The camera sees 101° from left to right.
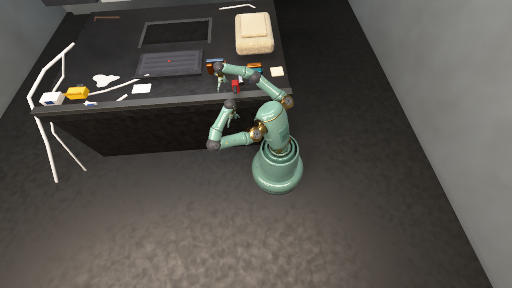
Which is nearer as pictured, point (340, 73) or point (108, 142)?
point (108, 142)

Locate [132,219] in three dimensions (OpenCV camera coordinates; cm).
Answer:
(-111.4, 68.1, 192.5)

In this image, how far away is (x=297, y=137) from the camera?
227.8 centimetres

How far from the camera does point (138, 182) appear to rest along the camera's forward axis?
6.870 ft

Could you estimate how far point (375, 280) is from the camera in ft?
5.386

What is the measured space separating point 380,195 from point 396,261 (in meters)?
0.529

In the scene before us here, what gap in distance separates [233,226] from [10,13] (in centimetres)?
390.6

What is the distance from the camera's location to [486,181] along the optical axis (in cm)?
158.3

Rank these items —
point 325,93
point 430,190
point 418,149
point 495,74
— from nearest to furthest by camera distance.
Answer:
point 495,74 < point 430,190 < point 418,149 < point 325,93

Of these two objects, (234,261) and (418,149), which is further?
(418,149)

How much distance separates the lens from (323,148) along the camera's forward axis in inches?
86.78

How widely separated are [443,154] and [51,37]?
532.2 cm

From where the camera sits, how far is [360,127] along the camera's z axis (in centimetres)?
231.1

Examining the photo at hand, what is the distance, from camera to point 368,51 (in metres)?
2.888

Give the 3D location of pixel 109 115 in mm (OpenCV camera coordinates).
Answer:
(-1122, -218, 1634)

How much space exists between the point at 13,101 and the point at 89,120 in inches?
78.40

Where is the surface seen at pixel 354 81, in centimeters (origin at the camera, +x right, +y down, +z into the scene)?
(121.7, -77.2, 263.5)

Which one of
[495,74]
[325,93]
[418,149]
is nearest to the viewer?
[495,74]

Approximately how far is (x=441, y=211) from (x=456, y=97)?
3.221 ft

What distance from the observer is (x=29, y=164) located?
223.2 centimetres

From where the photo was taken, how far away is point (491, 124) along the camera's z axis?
152.1cm

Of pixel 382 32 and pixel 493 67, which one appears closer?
pixel 493 67

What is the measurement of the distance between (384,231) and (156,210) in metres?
2.010
